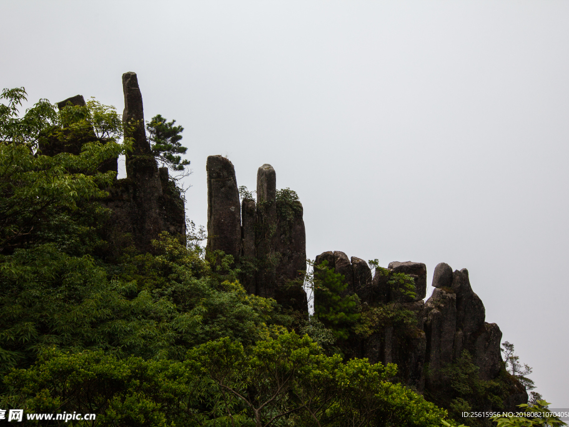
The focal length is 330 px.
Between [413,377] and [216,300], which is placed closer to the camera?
[216,300]

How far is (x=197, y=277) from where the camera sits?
13129 millimetres

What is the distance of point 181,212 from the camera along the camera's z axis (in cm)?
1708

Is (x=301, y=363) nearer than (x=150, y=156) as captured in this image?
Yes

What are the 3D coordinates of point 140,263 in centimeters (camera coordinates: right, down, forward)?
(-571, 199, 1302)

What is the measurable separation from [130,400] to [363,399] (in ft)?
11.7

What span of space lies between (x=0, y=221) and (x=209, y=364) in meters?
7.08

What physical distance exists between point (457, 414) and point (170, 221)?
59.2 feet

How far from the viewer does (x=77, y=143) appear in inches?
587

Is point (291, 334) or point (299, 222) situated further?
point (299, 222)

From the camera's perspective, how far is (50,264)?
7.62 m

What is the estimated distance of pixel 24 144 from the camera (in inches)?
314

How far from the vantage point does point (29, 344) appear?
612 centimetres

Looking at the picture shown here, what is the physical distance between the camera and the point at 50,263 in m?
7.58

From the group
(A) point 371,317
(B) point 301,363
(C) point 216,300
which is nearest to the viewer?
(B) point 301,363

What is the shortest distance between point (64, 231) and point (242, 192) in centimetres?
817

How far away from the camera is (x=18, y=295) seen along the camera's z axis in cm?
692

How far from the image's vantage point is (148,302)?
8.08 meters

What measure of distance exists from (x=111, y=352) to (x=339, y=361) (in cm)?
425

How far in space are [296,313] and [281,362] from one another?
9678 millimetres

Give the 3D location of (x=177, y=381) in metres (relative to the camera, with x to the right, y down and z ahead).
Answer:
(-1.69, 2.63, 5.15)

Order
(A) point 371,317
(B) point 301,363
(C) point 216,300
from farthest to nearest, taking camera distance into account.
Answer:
1. (A) point 371,317
2. (C) point 216,300
3. (B) point 301,363

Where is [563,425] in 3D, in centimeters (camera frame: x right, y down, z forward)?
(286, 217, 337)
